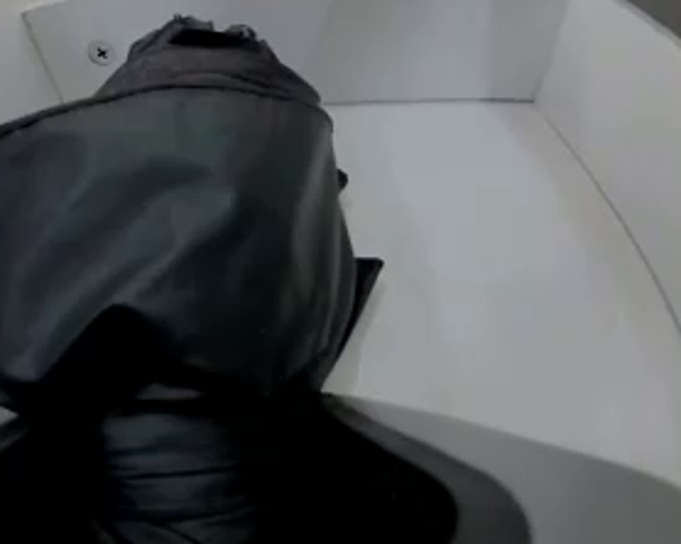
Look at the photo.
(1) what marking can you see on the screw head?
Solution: it has a dark cross-shaped slot in it.
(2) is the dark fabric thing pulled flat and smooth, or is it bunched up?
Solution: it's bunched up, with creases and folds in it.
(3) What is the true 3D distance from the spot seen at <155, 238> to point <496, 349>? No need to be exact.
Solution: About 0.13 m
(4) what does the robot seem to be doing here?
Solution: handling a dark fabric item
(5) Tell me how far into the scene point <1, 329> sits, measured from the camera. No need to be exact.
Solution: About 0.06 m
